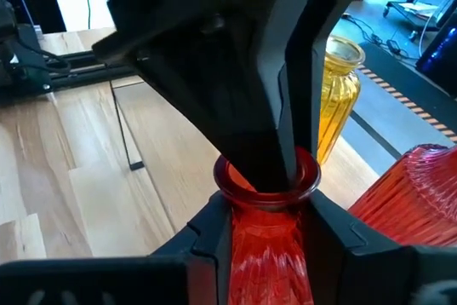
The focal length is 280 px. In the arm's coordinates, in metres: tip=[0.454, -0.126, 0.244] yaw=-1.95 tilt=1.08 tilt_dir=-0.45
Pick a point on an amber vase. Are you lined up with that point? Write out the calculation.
Amber vase: pixel (345, 54)
Going straight down, the gripper lands at: (264, 201)
Offset right in the picture: about 0.066 m
Offset up in the picture: about 0.123 m
Picture right, in the arm's axes = (cos(yaw), sin(yaw)) = (cos(-1.95), sin(-1.95)) = (-0.370, -0.929)
Picture up, in the arm's axes = (-sin(yaw), cos(yaw)) = (0.929, -0.370)
Move = offset right * picture right + offset up * picture up = 0.066 * (-0.370, -0.929) + 0.123 * (0.929, -0.370) = (0.090, -0.107) m
Target = tip + move = (0.454, -0.126) + (0.090, -0.107) = (0.544, -0.233) m
Length of the move = sqrt(0.090^2 + (-0.107)^2) = 0.140 m
Lined up (within 0.02 m)? 0.140 >= 0.02, so no
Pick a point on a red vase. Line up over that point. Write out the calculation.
Red vase: pixel (433, 203)
Going straight down, the gripper lands at: (264, 201)
Offset right in the picture: about 0.099 m
Offset up in the picture: about 0.020 m
Picture right, in the arm's axes = (cos(yaw), sin(yaw)) = (cos(-1.95), sin(-1.95)) = (-0.370, -0.929)
Picture up, in the arm's axes = (-sin(yaw), cos(yaw)) = (0.929, -0.370)
Move = offset right * picture right + offset up * picture up = 0.099 * (-0.370, -0.929) + 0.020 * (0.929, -0.370) = (-0.018, -0.099) m
Target = tip + move = (0.454, -0.126) + (-0.018, -0.099) = (0.436, -0.225) m
Length of the move = sqrt((-0.018)^2 + (-0.099)^2) = 0.101 m
Lined up already (within 0.02 m)? 0.101 >= 0.02, so no
